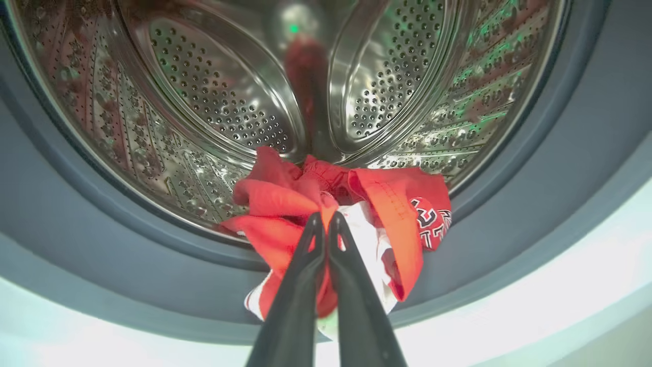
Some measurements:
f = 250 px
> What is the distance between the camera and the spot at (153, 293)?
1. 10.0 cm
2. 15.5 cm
2.
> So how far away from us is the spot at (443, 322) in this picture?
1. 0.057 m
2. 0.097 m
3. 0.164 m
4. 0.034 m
3.
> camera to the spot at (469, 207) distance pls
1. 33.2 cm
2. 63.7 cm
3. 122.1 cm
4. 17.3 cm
4.
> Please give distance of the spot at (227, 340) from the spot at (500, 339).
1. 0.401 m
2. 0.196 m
2.
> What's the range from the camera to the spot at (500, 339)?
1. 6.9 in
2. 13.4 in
1.
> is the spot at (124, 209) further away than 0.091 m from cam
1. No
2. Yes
2.
